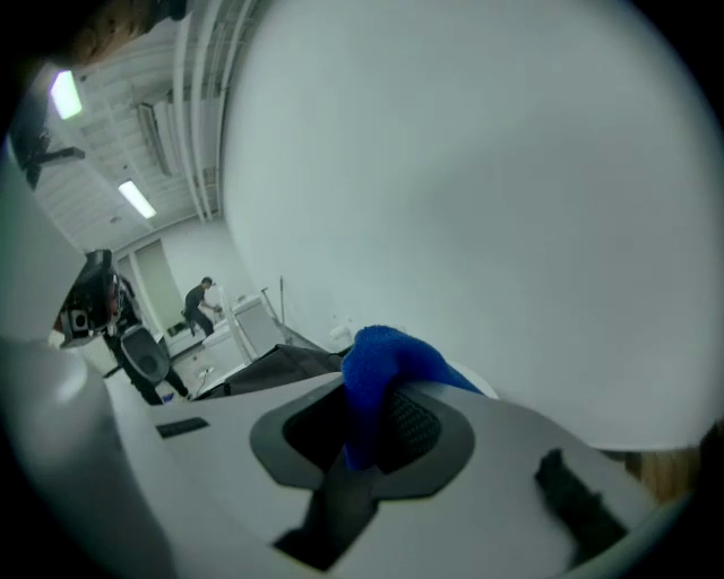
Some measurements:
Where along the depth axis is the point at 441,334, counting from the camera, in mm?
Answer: roughly 492mm
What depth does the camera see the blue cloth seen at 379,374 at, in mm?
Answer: roughly 79mm
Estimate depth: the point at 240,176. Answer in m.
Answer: roughly 1.303m
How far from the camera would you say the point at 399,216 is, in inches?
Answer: roughly 17.1in
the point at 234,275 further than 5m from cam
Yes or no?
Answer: no
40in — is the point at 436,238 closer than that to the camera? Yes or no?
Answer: yes
